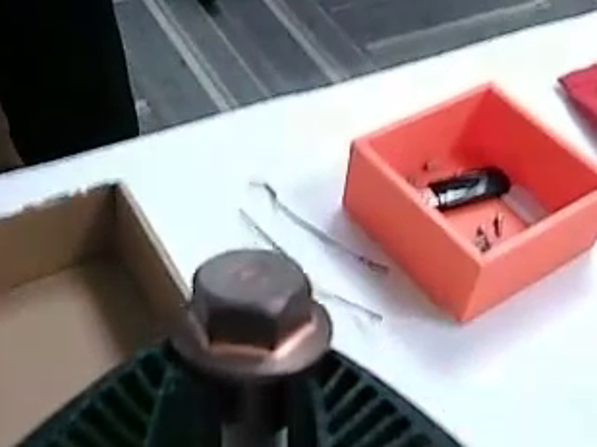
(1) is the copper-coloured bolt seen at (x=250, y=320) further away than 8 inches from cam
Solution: No.
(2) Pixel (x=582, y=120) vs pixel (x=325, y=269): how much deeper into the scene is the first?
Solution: Approx. 3.7 inches.
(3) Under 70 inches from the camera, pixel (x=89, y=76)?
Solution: Yes.
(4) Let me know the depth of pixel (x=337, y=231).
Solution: Approx. 18.5 inches.
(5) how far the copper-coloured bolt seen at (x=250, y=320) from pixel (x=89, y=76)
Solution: Approx. 30.6 inches.
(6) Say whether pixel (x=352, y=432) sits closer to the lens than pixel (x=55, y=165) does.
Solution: Yes.
